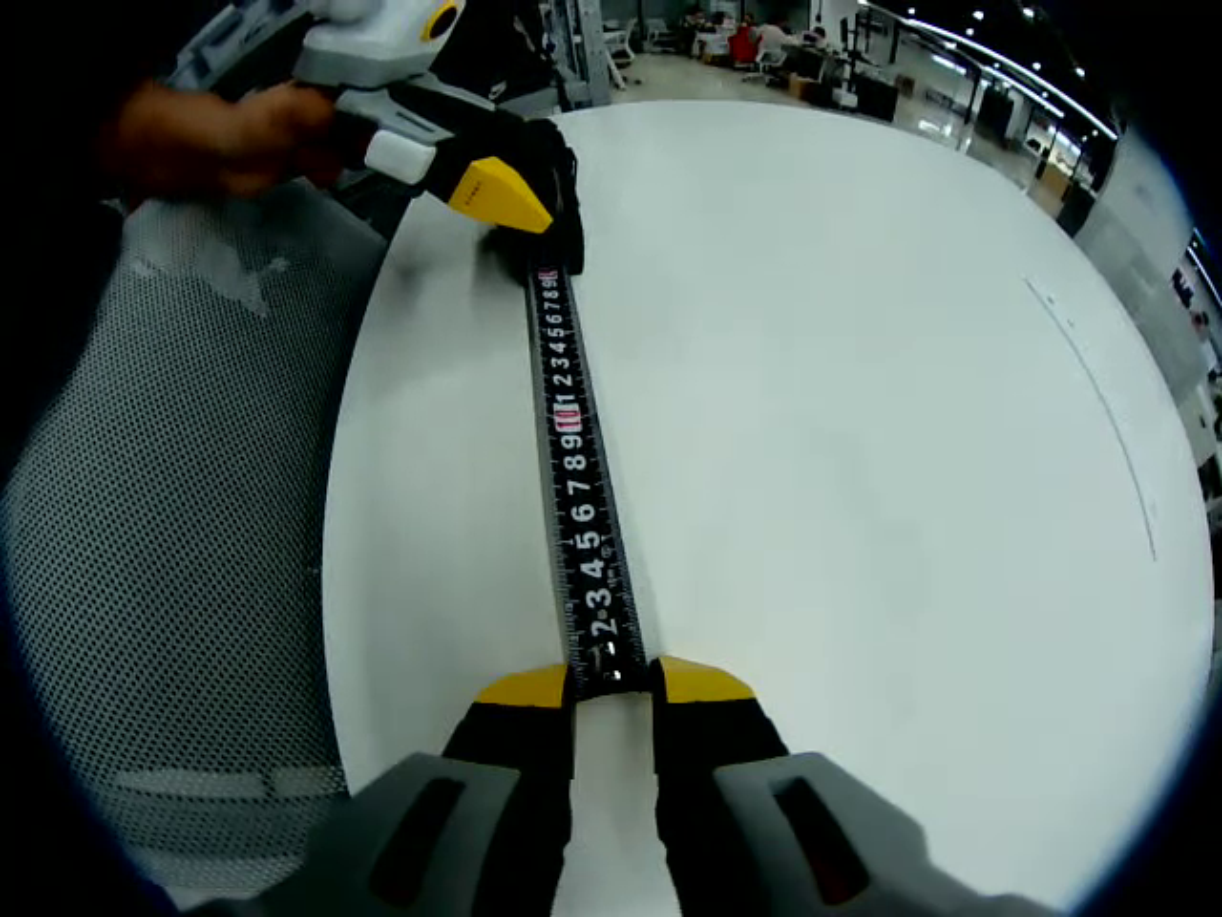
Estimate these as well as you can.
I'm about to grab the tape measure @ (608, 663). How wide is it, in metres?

0.022 metres

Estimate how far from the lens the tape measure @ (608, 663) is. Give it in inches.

4.3 inches

